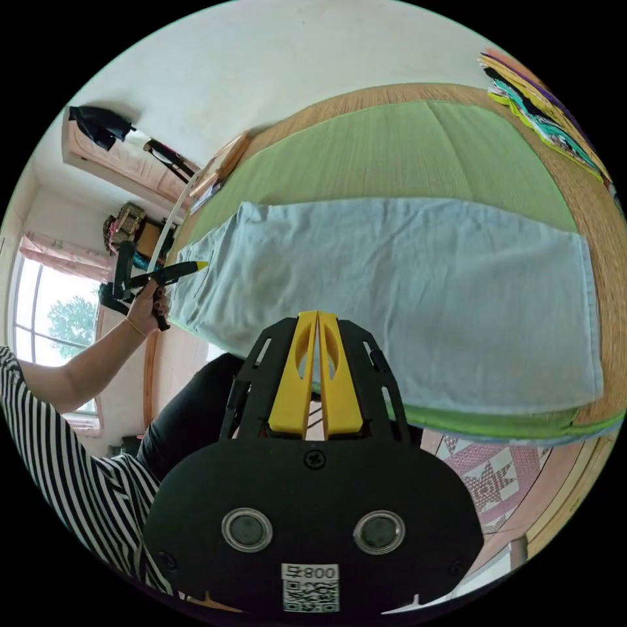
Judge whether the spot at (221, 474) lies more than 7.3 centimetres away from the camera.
Nope
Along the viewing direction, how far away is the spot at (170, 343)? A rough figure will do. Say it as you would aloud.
Two hundred thirty-four centimetres
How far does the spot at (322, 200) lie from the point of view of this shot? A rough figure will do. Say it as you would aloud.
Thirty-seven centimetres
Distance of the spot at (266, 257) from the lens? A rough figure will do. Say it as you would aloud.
Thirty-eight centimetres
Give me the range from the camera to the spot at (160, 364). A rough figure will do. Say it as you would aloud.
Two hundred fifty-two centimetres
